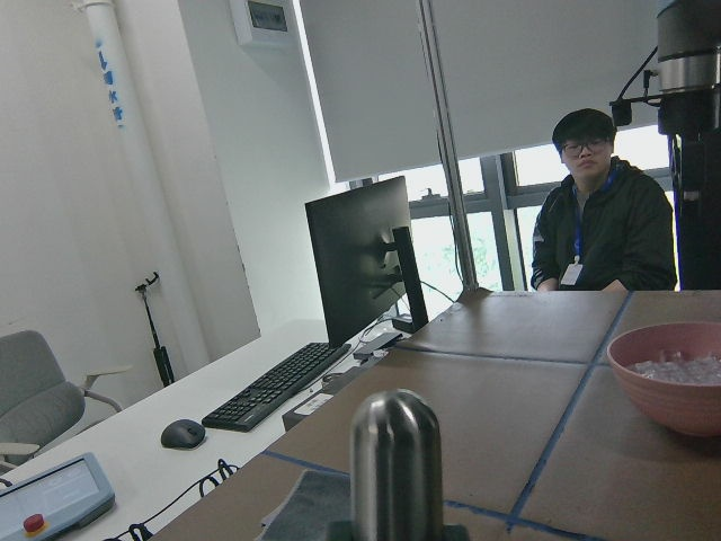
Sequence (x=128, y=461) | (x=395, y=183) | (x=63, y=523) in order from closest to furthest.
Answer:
(x=63, y=523) < (x=128, y=461) < (x=395, y=183)

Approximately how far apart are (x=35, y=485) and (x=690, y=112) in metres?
1.25

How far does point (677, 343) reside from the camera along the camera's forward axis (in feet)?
2.19

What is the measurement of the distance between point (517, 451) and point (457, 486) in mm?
88

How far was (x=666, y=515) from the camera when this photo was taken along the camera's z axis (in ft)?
1.62

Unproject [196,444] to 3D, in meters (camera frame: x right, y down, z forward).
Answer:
(-0.343, 0.357, 1.093)

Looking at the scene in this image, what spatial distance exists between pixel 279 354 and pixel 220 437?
1.114ft

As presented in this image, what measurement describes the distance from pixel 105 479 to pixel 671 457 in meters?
0.93

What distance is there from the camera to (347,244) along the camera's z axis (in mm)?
1212

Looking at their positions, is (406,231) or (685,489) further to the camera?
(406,231)

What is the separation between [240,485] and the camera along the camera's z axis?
2.287ft

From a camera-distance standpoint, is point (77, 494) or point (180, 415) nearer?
point (77, 494)

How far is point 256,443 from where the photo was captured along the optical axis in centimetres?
102.9

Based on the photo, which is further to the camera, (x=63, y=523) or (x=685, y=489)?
(x=63, y=523)

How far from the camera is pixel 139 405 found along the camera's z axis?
133.5 cm

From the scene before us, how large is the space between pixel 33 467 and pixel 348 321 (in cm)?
77.3

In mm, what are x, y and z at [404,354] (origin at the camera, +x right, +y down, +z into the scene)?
(78, 143, 930)

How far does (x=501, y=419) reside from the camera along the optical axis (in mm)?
703

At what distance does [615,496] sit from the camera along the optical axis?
53.0 cm

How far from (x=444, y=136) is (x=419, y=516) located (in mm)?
1225

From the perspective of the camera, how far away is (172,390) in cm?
135.9

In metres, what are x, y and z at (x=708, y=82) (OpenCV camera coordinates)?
(0.366, -0.201, 0.550)

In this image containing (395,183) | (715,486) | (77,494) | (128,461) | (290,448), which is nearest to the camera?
(715,486)
